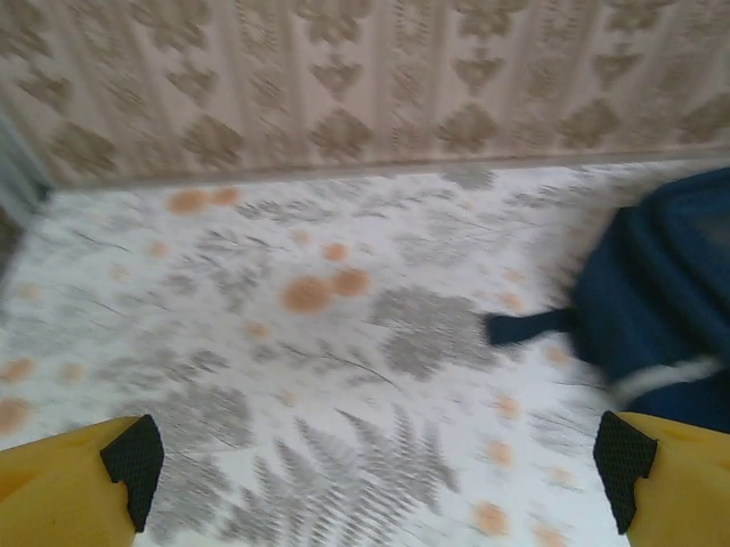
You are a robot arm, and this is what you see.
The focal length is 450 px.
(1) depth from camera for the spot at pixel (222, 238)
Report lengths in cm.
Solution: 43.5
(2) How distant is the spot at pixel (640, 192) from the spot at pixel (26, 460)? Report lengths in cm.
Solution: 54.1
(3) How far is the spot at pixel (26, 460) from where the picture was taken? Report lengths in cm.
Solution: 7.3
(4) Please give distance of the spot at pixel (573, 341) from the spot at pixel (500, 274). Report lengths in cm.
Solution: 8.5
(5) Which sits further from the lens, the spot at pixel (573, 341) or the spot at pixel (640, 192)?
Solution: spot at pixel (640, 192)
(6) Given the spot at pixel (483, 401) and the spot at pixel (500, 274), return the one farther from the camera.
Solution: spot at pixel (500, 274)
